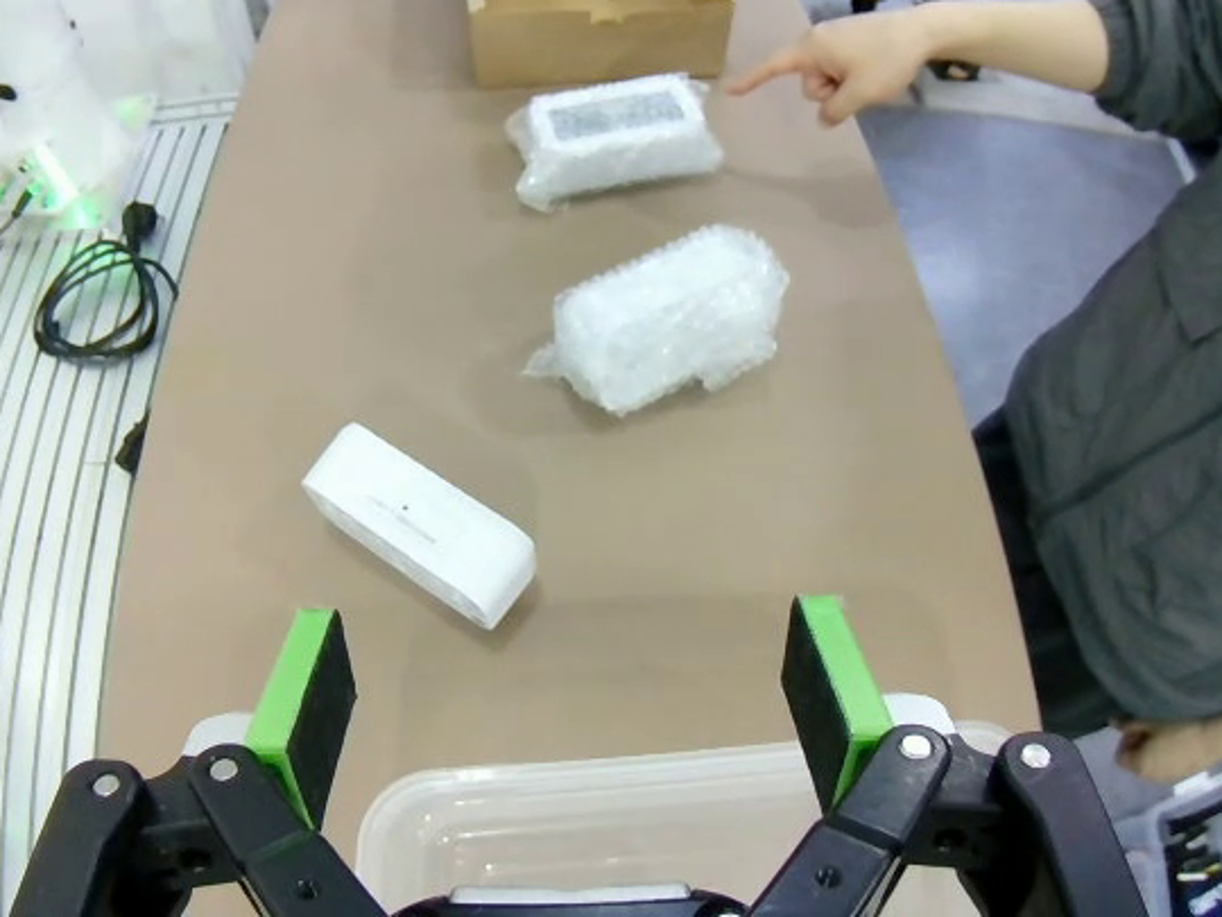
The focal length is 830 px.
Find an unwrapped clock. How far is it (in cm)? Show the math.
Position in the image: (422, 526)
Opposite edges: (321, 453), (521, 593)
Apparent size = sqrt((521 - 321)^2 + (593 - 453)^2) = 244 px
True size ≈ 13.8 cm
Distance = focal length * true size / apparent size = 830 * 13.8 / 244 = 46.9 cm
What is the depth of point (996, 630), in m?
0.477
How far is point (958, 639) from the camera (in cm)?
47.4
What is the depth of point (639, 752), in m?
0.441
